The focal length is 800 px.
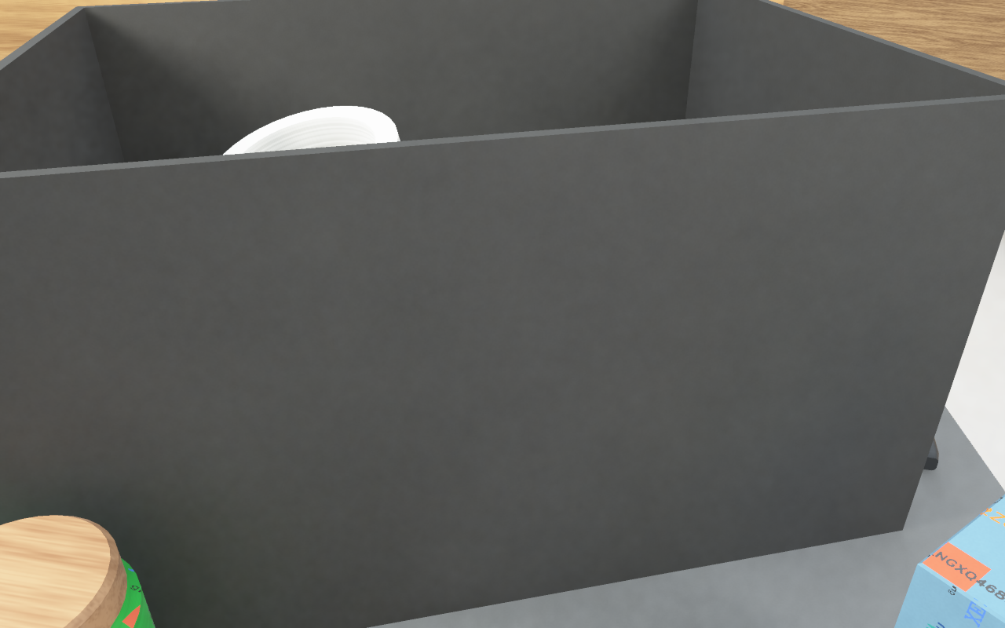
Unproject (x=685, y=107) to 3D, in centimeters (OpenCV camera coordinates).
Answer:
(13.4, -15.1, 58.3)

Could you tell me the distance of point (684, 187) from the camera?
27.9 cm

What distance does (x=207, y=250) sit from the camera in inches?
10.01

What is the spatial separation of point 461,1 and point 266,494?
1.135 feet

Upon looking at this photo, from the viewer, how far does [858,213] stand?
30.0cm

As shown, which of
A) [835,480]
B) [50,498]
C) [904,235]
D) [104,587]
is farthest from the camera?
[835,480]

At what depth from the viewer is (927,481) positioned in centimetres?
43.4

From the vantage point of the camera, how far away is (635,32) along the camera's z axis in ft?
1.797

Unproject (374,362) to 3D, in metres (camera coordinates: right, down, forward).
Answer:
(-0.046, 0.017, 0.288)

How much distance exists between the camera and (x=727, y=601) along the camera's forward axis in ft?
1.205

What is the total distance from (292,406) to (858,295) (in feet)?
0.738

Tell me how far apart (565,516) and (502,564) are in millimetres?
37

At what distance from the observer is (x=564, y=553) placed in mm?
360

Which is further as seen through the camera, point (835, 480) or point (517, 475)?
point (835, 480)

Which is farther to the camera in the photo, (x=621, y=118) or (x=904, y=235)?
(x=621, y=118)

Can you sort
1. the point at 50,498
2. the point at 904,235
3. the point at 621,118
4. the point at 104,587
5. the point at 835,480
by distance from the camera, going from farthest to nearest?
the point at 621,118
the point at 835,480
the point at 904,235
the point at 50,498
the point at 104,587

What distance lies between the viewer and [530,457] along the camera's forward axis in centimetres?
32.7

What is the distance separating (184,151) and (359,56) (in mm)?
131

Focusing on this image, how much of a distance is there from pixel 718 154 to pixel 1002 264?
9.461ft

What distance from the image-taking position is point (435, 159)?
0.837ft

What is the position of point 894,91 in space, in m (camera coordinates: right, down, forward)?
(0.179, -0.102, 0.365)

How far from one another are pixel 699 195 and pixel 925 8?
3345 mm

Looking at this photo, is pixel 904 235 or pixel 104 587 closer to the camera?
pixel 104 587
